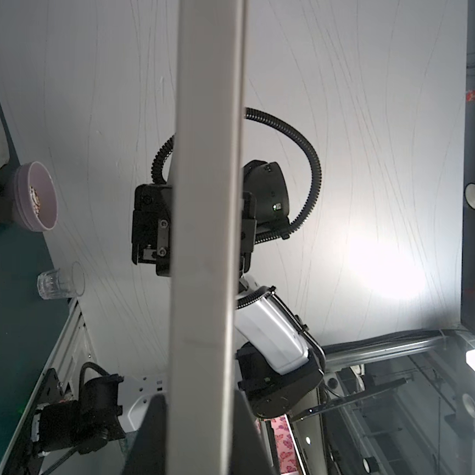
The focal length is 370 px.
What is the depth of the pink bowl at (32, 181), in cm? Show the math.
Physical size ≈ 11.2 cm
Edge pixels: (31, 162), (36, 232)
Size in the image = sqrt((36 - 31)^2 + (232 - 162)^2) = 70 px
Depth = focal length * physical size / size in the image = 370 * 11.2 / 70 = 59.2 cm
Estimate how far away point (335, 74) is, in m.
0.742
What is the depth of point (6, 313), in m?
0.573
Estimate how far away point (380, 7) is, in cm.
71.0
